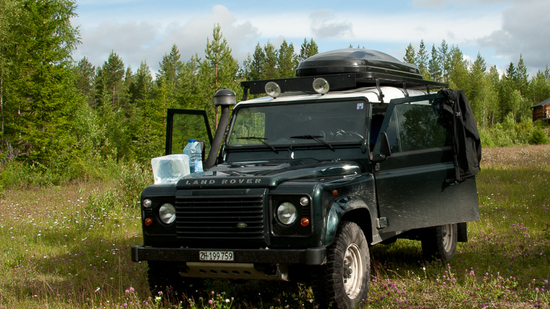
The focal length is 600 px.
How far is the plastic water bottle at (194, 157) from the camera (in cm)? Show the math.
Endpoints: (192, 138), (191, 172)
Real size ≈ 38.9 cm
Size in pixels = √((192 − 191)² + (172 − 138)²) = 34 px
Distance = focal length × real size / size in pixels = 600 × 38.9 / 34 = 686.5 cm
